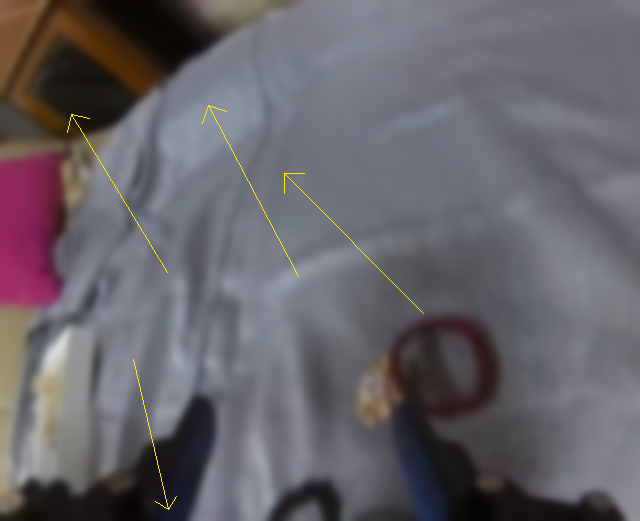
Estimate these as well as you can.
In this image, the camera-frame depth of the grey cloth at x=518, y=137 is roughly 23.2cm.
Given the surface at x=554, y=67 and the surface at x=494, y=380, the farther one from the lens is the surface at x=554, y=67.
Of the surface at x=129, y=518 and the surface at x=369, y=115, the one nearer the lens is the surface at x=129, y=518.
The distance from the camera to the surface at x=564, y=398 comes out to 14.6cm.
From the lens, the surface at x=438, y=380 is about 18.7cm away.
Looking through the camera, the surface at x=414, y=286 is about 22.8cm away.
